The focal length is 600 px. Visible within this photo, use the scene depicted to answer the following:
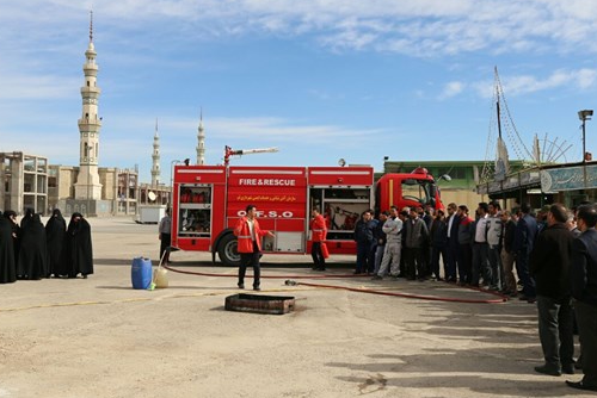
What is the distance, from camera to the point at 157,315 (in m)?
9.70

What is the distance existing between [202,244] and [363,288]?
6416mm

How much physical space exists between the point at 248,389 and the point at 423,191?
1290cm

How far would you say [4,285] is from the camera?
525 inches

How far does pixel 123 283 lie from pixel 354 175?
7.41m

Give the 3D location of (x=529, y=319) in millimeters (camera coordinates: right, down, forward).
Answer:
(3740, 1961, 9804)

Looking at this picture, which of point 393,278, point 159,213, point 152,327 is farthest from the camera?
point 159,213

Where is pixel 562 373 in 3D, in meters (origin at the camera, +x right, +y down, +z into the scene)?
(2.86, 1.89, 6.58)

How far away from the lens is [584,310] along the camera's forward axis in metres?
6.07

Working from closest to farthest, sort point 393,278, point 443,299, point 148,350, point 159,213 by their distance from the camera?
point 148,350 < point 443,299 < point 393,278 < point 159,213

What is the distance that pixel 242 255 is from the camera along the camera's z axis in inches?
490

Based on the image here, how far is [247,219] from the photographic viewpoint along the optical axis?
12.4m

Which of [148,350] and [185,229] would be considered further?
[185,229]

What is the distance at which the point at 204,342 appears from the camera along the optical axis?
25.4ft

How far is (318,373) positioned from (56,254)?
34.1ft

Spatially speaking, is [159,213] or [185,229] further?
[159,213]

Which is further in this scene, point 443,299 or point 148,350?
point 443,299

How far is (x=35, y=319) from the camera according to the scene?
30.2 feet

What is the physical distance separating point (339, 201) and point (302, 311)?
8005 mm

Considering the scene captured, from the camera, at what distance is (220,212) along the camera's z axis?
58.5 ft

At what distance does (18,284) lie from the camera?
13.6 m

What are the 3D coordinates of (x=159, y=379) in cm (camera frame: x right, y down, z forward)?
(-142, 184, 609)

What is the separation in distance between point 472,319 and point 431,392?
4221mm
